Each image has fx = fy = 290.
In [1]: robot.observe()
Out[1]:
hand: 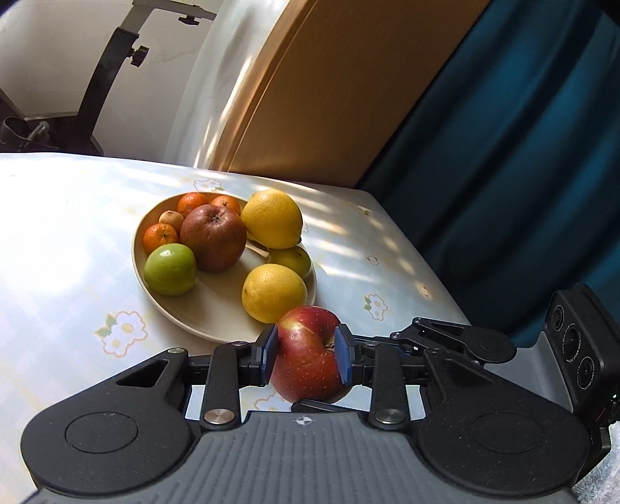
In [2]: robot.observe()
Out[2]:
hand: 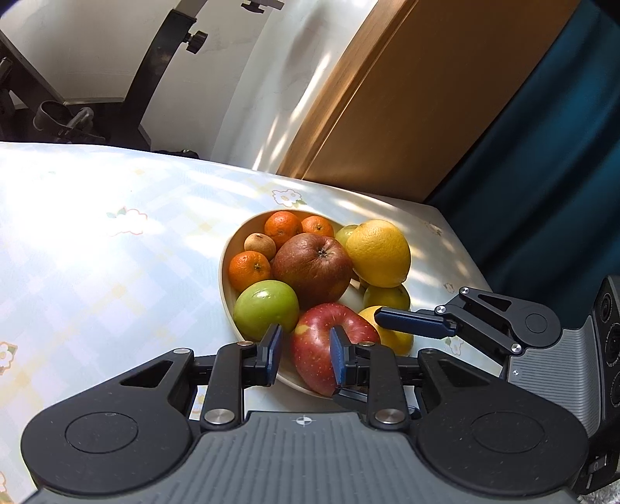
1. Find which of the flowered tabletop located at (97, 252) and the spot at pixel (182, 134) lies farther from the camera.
the spot at pixel (182, 134)
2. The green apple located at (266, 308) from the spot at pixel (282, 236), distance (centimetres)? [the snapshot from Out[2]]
8.8 cm
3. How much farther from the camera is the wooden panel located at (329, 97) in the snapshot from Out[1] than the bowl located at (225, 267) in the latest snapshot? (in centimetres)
21.0 cm
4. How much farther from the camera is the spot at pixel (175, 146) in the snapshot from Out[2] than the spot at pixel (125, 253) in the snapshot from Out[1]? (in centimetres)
66.1 cm
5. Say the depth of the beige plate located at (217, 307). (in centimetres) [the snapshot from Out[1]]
26.5 cm
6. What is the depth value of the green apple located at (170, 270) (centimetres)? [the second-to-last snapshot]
22.2 cm
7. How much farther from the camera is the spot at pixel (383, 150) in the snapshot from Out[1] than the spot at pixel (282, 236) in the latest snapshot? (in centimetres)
34.3 cm
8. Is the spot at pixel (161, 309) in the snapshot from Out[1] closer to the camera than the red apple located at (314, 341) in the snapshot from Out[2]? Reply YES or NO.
NO
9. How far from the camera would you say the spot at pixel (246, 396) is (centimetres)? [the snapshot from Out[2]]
19.4 cm
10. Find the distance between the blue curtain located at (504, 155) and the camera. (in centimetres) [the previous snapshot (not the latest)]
45.9 cm
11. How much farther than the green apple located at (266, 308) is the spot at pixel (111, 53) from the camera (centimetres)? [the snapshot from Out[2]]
34.5 cm
